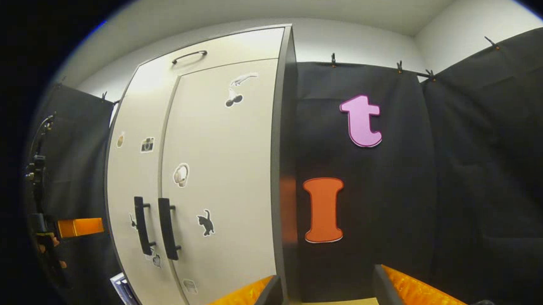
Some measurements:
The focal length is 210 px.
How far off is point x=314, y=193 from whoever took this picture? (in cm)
Maybe 83.7 cm.
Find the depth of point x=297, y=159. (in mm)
I'd say 897 mm.
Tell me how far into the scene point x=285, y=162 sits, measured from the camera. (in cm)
Estimated at 45.6 cm.
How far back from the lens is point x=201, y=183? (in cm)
Estimated at 40.0 cm.
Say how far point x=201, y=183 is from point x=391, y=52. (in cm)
approx 147.4 cm
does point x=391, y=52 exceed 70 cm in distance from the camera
Yes
